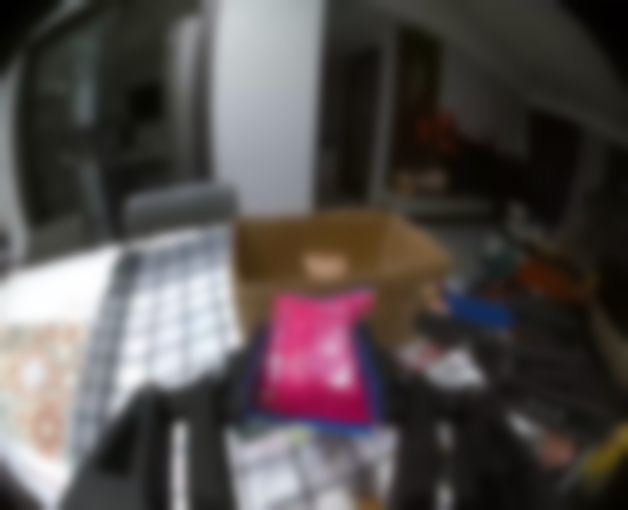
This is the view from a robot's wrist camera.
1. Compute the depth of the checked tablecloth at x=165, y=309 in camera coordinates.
357 mm
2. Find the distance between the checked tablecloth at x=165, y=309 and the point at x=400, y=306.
367 mm
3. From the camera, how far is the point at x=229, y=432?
209 mm
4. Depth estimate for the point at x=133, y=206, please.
559 mm
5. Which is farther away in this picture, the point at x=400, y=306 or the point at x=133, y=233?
the point at x=133, y=233
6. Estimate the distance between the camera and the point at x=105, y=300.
352 mm
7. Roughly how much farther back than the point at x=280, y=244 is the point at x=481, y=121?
1955 mm
